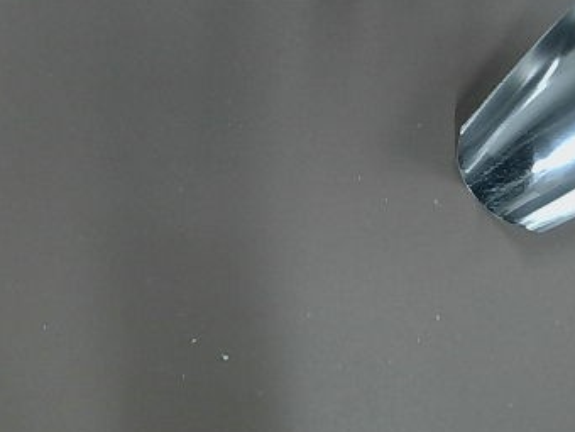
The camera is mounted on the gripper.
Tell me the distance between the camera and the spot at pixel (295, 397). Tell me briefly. Around 43.6cm.
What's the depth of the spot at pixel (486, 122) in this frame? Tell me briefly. 40.3cm.
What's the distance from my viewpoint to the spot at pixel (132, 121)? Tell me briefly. The depth is 43.7cm.
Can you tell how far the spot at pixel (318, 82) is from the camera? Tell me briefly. I'd estimate 42.9cm.
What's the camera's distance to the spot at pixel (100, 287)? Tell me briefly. 44.2cm from the camera.
